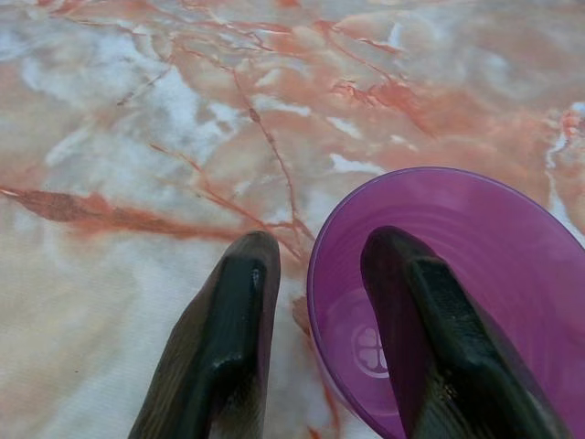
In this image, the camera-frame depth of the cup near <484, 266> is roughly 127 mm.
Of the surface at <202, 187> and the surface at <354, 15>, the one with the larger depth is the surface at <354, 15>.
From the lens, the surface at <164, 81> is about 240 mm away.
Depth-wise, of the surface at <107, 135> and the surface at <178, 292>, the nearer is the surface at <178, 292>.
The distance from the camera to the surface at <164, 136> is 216 mm.
